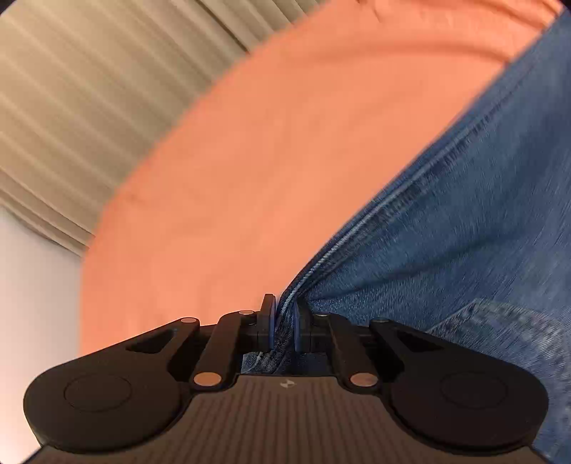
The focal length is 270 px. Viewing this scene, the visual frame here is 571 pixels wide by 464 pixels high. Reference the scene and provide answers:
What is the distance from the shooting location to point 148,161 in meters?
0.556

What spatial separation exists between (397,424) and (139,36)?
4.162ft

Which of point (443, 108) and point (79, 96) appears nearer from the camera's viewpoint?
point (443, 108)

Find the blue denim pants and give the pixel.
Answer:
(464, 232)

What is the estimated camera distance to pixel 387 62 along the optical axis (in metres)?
0.262

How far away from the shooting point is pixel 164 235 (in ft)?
1.070

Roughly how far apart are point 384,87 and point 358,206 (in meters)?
0.160

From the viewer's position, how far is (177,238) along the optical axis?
30.4 cm

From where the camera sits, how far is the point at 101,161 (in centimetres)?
90.9

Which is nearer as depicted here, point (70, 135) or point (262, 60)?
point (262, 60)

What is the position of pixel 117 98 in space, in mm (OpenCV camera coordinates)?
(-697, -589, 817)

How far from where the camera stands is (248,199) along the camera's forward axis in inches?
10.41

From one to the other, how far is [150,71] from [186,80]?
0.169 meters

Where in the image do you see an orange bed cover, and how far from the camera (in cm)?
(271, 142), 29.7 cm

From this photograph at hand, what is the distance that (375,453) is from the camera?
0.121 feet

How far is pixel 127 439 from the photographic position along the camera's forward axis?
0.115ft

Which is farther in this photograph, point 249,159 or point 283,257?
point 249,159

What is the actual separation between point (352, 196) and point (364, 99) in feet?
0.435

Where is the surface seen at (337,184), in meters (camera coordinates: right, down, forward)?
(0.041, -0.046, 0.212)
